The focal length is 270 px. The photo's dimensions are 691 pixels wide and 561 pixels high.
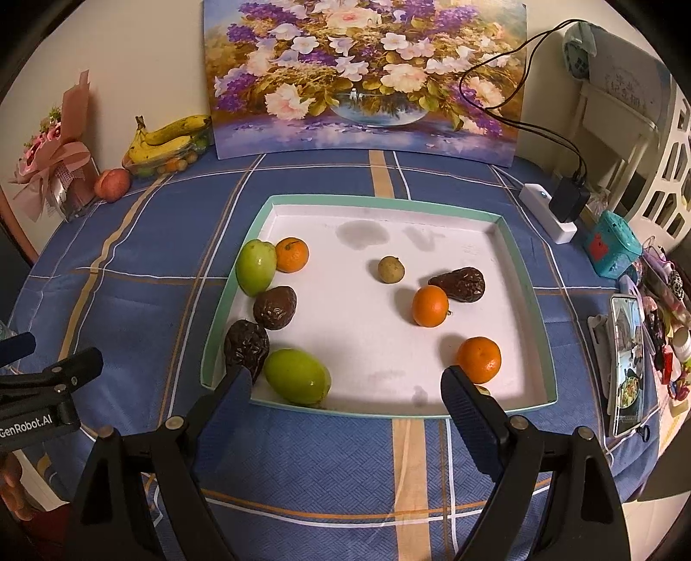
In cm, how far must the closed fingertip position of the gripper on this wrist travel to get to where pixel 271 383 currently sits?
7.4

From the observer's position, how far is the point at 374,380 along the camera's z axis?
200mm

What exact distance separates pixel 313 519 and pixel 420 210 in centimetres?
31.8

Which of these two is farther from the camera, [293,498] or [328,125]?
[328,125]

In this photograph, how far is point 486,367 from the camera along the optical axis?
0.17 metres

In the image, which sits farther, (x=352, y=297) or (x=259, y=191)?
(x=259, y=191)

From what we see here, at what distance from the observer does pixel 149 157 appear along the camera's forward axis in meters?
0.36

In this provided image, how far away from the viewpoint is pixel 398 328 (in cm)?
22.4

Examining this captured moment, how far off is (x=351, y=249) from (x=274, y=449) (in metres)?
0.20

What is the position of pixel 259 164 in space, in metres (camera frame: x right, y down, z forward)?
(-0.143, -0.223, 0.391)

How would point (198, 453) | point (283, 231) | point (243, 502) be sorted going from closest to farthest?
1. point (198, 453)
2. point (243, 502)
3. point (283, 231)

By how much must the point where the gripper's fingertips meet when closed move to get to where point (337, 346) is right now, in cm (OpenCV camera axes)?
(-0.7, 0.5, 8.7)

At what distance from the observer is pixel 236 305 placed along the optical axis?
0.23 m

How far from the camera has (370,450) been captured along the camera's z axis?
0.17 metres

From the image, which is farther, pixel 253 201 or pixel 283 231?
pixel 253 201

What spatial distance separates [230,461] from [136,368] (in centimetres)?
13.9

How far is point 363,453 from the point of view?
0.17m

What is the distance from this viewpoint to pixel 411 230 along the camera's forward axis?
293 millimetres

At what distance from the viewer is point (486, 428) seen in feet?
0.22

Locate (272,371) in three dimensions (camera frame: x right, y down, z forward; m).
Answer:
(-0.050, 0.053, 0.174)

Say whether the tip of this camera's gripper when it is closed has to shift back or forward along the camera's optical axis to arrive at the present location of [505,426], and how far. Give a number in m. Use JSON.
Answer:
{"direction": "back", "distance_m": 0.065}

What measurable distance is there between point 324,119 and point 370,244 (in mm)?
272

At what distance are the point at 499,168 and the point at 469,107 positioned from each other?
0.433 ft

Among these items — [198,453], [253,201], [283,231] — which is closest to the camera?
[198,453]

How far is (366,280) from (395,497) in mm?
192

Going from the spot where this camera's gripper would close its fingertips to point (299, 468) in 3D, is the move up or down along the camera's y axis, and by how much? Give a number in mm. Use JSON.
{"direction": "down", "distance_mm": 88}

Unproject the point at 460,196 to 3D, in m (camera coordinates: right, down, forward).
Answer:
(0.166, -0.142, 0.335)
